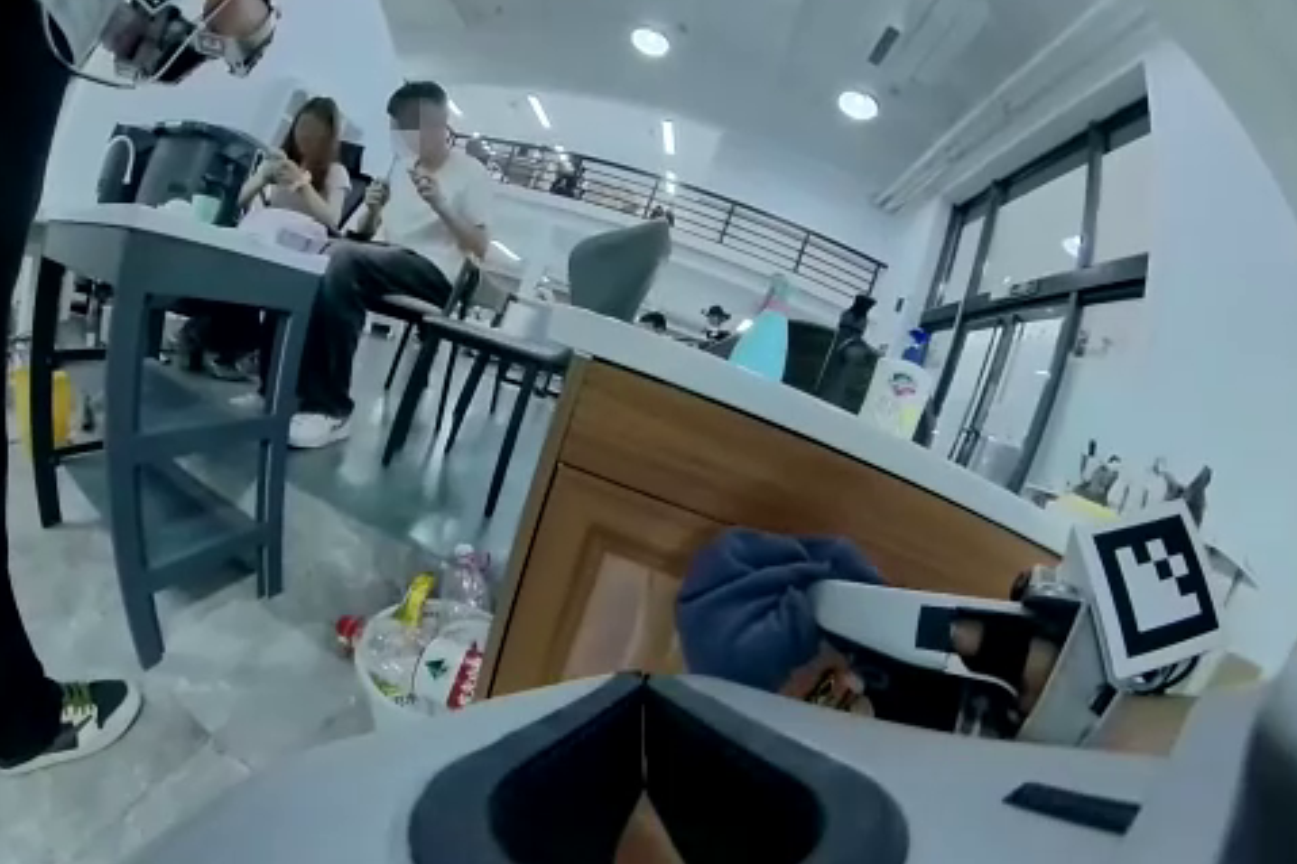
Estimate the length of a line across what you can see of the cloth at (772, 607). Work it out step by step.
Real size ≈ 8.0 cm
Endpoints: (708, 548), (819, 651)
Apparent size = sqrt((819 - 708)^2 + (651 - 548)^2) = 151 px
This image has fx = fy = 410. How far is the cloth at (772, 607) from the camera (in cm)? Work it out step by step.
Depth = focal length * real size / apparent size = 410 * 8.0 / 151 = 21.7 cm
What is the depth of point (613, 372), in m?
0.255
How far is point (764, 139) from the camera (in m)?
4.665
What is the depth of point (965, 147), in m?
3.245
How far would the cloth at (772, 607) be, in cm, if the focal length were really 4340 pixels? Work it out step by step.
Depth = focal length * real size / apparent size = 4340 * 8.0 / 151 = 229.9 cm
